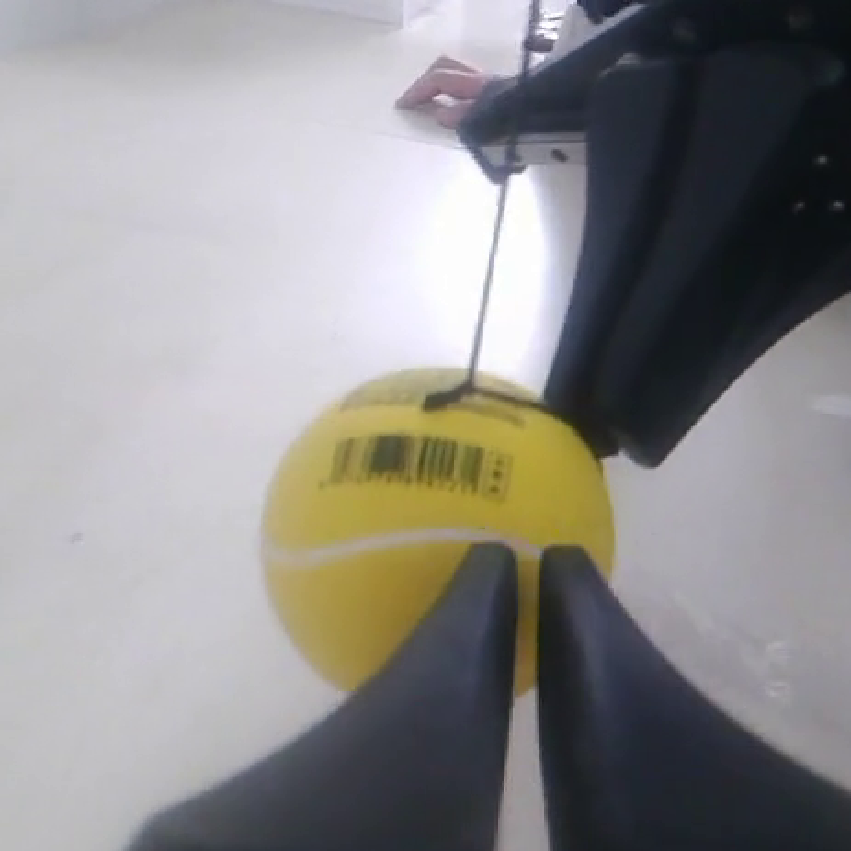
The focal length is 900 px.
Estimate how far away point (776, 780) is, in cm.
6.5
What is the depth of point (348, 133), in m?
0.72
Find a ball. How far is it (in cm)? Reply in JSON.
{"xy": [390, 486], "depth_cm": 11.7}
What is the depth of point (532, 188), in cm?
67.2
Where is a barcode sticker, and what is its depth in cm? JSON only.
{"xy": [419, 460], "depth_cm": 11.8}
